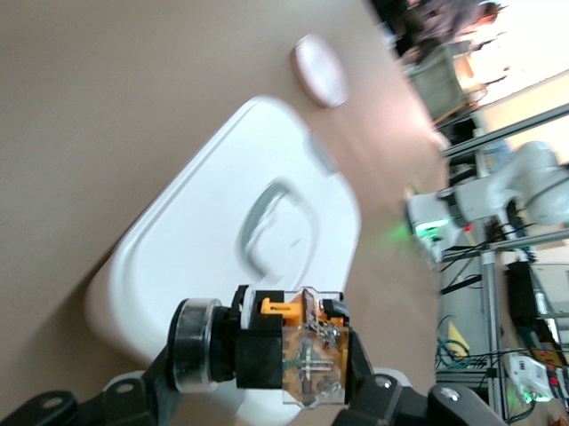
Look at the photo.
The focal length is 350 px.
### Which is at a greater distance from the camera, point (152, 391) or the white lidded box @ (241, 267)?
white lidded box @ (241, 267)

### Now find how far the white lidded box @ (241, 267) is from point (152, 391). [metres] Leave out the unit.
0.21

### Distance between point (300, 223) and point (176, 378) please
[metres] Leave out the unit.
0.29

### Would point (300, 223) be farther from the viewpoint than point (176, 378)? (yes/no)
yes

